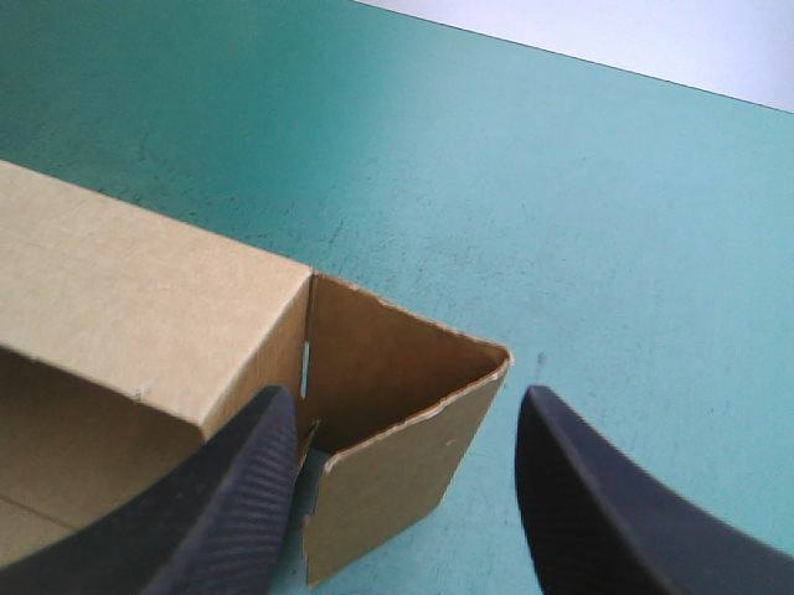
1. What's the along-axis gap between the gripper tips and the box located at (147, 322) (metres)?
0.134 m ahead.
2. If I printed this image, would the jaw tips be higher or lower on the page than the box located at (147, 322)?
The jaw tips are lower in the image.
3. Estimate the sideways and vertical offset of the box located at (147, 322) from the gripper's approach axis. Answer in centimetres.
Shift 10.8 cm left and 4.1 cm down.
